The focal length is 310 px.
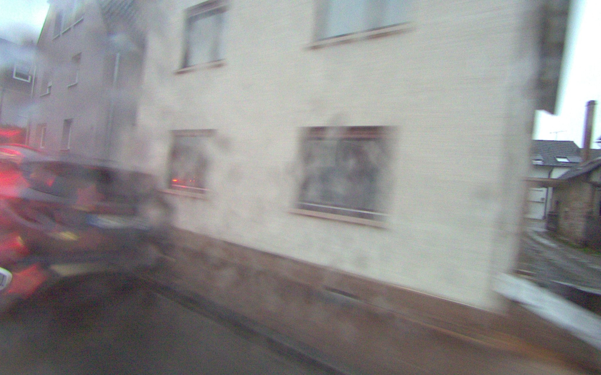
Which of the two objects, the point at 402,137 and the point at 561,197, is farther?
the point at 561,197

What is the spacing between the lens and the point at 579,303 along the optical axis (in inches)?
214

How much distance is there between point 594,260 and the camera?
43.2 feet

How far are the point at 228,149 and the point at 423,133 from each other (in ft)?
12.1

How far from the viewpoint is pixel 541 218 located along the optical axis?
36863mm

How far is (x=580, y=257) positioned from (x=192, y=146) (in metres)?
16.3

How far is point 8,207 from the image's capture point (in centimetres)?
279

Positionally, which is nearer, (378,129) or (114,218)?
(114,218)

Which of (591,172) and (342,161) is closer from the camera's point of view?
(342,161)

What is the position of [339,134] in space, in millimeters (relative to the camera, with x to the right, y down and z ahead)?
(597, -951, 4931)

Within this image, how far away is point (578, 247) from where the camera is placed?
16.8 meters

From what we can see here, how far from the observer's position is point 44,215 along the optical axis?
2813mm

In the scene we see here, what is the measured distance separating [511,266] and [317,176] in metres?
3.21

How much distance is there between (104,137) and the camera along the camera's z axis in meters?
11.6

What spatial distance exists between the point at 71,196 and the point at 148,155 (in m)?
5.11

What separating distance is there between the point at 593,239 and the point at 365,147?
17.8m

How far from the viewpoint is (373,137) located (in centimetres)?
465

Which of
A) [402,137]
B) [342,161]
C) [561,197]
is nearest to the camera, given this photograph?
[402,137]

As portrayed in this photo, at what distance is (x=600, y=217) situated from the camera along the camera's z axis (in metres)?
16.3

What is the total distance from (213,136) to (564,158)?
4488cm

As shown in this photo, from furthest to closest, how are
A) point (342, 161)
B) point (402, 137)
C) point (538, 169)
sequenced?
point (538, 169)
point (342, 161)
point (402, 137)

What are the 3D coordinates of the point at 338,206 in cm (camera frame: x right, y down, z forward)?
(59, 16, 507)

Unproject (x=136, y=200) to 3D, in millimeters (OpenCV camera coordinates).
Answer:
(-1787, 45, 3347)
